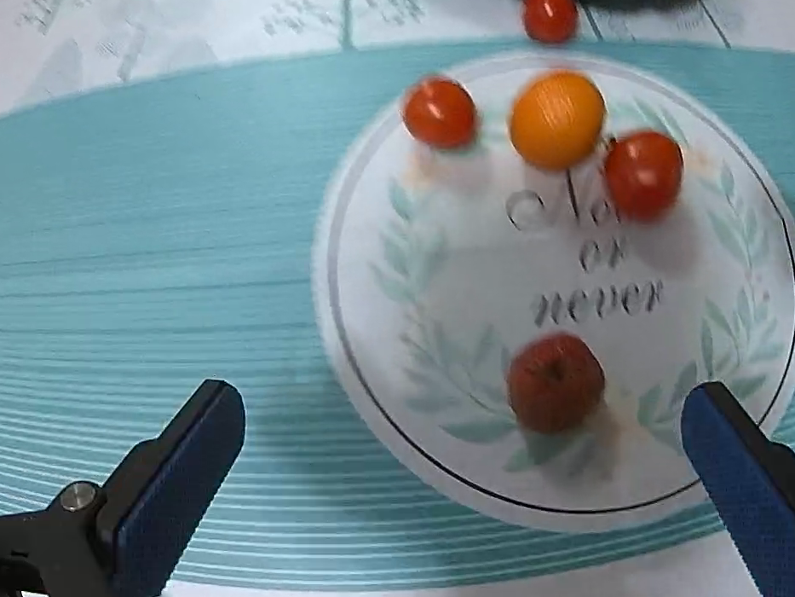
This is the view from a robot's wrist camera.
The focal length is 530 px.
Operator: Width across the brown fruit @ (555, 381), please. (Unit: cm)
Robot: 3.0 cm
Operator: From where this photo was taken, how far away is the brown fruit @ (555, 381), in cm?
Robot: 14.8 cm
